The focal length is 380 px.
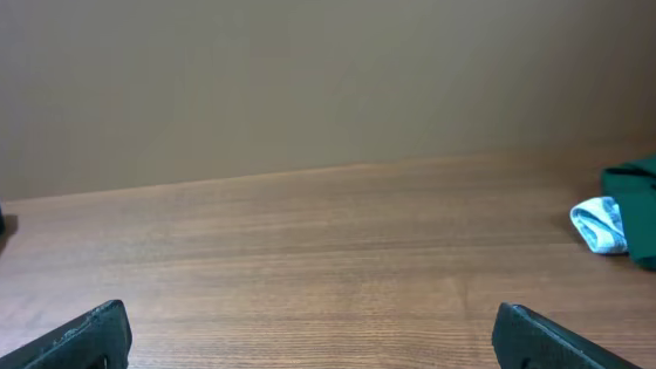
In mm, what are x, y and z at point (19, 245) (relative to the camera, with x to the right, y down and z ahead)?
(-463, 91, 555)

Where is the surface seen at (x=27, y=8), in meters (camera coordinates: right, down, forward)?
(-0.454, -0.266, 0.558)

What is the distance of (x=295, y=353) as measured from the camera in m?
0.312

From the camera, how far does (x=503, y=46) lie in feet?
1.720

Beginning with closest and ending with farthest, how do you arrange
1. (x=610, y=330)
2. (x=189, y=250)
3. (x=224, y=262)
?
1. (x=610, y=330)
2. (x=224, y=262)
3. (x=189, y=250)

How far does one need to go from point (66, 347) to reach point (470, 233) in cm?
40.5

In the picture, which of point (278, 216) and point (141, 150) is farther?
point (141, 150)

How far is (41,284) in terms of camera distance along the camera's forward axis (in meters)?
0.455

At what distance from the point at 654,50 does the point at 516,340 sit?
615 mm

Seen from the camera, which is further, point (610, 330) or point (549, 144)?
point (549, 144)

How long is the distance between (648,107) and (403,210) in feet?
1.302

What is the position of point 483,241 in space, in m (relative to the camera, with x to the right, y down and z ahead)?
(0.163, 0.060, 0.403)

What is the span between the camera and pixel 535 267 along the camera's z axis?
0.358 metres

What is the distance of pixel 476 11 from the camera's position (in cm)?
50.6

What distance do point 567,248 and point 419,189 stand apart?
0.632 feet

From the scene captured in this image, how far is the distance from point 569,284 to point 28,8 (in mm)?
785

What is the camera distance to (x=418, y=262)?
38.9 cm

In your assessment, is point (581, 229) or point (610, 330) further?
point (581, 229)

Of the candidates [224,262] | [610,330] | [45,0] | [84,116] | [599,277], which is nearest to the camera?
[610,330]

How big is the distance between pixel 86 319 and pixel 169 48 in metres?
0.576

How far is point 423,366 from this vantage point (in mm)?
285

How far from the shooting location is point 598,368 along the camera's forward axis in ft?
0.211

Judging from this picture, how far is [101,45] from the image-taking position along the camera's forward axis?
57.4cm
